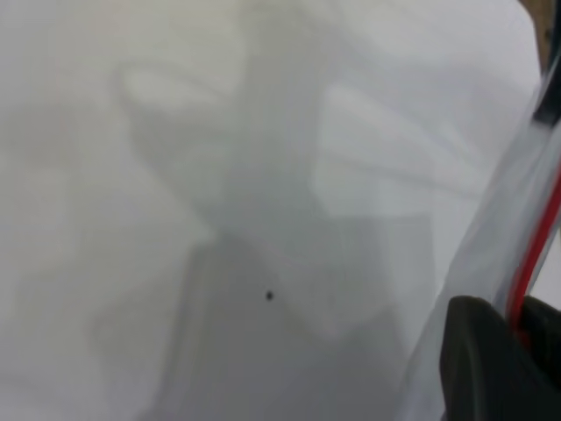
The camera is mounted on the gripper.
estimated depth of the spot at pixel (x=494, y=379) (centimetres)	9.2
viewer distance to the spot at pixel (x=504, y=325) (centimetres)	11.0
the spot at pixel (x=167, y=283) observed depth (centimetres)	27.3
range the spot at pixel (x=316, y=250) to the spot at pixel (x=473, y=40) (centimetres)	35.4
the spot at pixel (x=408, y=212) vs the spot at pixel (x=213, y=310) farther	spot at pixel (x=408, y=212)
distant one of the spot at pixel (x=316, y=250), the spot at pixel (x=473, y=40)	spot at pixel (x=473, y=40)
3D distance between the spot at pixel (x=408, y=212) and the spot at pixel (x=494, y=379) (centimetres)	31.2
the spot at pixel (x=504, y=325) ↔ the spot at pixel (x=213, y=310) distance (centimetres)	19.1
